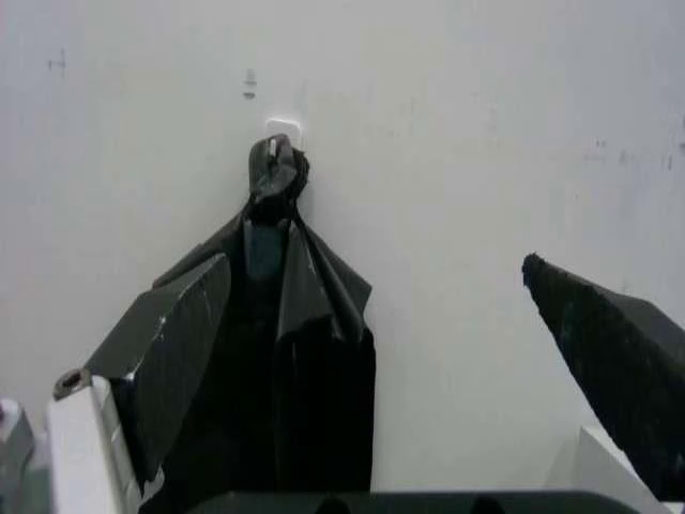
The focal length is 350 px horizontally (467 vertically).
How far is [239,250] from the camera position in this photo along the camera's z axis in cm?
42.7

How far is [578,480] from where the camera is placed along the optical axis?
41.9 cm

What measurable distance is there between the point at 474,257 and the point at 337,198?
0.183 meters

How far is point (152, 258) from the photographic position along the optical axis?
48.4 centimetres

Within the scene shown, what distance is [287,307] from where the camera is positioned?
34.1 cm

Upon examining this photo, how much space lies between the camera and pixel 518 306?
0.434 m

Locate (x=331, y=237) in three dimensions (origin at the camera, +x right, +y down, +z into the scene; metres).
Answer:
(-0.009, -0.022, 0.455)

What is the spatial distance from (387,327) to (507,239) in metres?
0.171

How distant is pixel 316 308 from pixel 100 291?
34.6cm

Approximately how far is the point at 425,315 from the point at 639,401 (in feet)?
1.234

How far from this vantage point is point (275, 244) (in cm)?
41.0

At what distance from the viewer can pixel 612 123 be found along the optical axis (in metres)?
0.411

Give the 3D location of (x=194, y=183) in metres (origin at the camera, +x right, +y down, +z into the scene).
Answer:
(-0.196, -0.078, 0.472)

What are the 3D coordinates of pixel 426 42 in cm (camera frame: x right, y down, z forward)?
(11.0, -20.3, 43.0)

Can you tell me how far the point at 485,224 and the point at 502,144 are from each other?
7.7 cm

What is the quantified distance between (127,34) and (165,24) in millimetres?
55

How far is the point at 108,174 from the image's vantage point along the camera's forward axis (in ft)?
1.587

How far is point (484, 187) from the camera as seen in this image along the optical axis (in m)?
0.431
